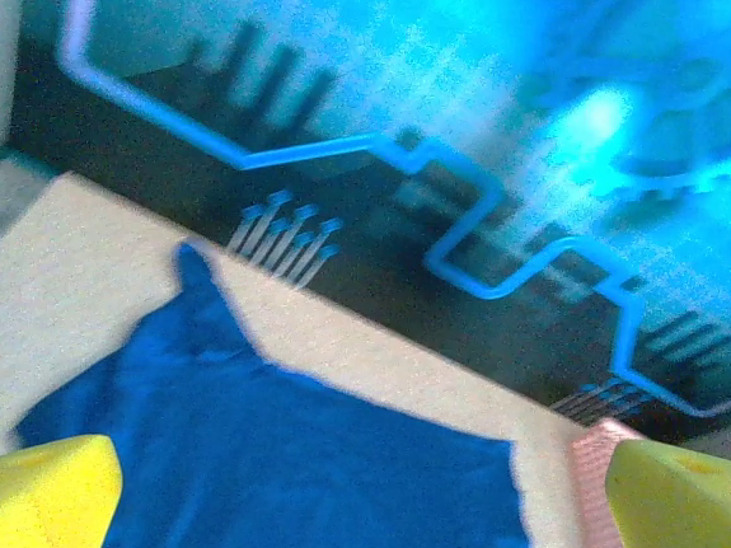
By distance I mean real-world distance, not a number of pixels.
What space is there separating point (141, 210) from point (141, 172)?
0.059 metres

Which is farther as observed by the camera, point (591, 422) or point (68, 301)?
point (591, 422)

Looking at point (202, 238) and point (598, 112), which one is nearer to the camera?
point (598, 112)

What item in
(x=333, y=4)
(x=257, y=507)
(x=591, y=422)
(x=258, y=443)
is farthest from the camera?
(x=591, y=422)

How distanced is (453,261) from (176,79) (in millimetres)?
392

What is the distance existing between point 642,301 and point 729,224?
0.143m

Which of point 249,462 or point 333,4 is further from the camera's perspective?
point 249,462

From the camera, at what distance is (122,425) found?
0.460 metres

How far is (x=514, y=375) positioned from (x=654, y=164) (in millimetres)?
401

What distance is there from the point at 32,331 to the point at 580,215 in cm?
60.7

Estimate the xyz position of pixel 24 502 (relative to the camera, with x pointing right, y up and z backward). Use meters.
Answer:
(-0.048, -0.033, -0.068)

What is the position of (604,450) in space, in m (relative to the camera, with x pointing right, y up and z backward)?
(0.387, -0.287, -0.800)

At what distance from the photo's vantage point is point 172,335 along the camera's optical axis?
543mm

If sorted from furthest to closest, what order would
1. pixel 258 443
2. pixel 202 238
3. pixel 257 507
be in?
pixel 202 238 > pixel 258 443 > pixel 257 507

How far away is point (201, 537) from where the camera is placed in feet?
1.472

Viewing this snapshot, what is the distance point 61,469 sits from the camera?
0.076 metres

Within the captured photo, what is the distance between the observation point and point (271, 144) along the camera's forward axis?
21.94 inches

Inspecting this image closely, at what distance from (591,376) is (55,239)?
30.88 inches

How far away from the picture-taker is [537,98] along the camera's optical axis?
500 mm

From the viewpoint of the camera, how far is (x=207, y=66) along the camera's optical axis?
19.74 inches

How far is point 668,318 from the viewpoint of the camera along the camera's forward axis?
696 millimetres

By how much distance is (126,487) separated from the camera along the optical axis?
439 mm

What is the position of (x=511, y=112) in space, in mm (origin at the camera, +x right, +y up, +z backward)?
(150, 166, -512)
